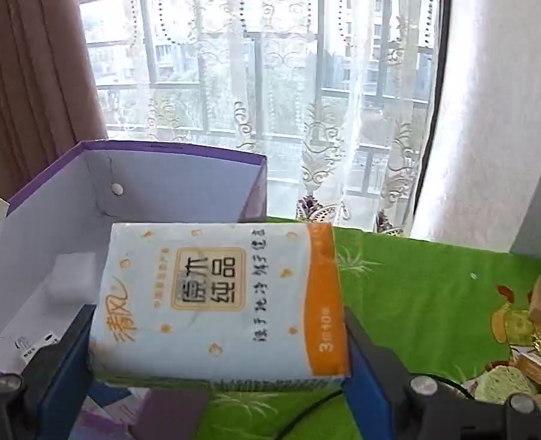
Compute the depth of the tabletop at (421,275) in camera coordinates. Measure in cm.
40.2

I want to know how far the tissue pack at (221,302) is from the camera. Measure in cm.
10.1

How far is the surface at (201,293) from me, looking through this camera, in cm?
10.2

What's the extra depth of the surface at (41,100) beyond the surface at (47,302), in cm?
28.4

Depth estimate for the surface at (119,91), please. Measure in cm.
79.6

